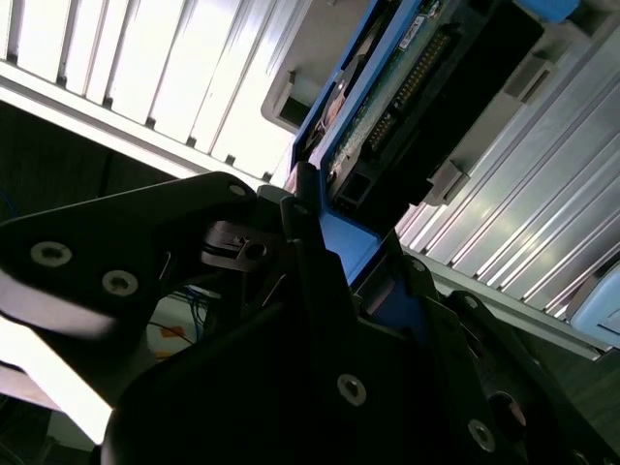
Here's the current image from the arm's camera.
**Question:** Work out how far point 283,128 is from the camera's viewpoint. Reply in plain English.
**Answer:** It's roughly 0.352 metres from the lens.

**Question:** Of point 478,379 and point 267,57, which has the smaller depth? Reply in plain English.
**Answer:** Point 478,379 sits closer.

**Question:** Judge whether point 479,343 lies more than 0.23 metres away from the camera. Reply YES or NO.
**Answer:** NO.

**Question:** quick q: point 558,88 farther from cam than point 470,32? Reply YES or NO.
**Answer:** YES.

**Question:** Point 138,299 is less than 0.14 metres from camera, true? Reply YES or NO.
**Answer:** YES.

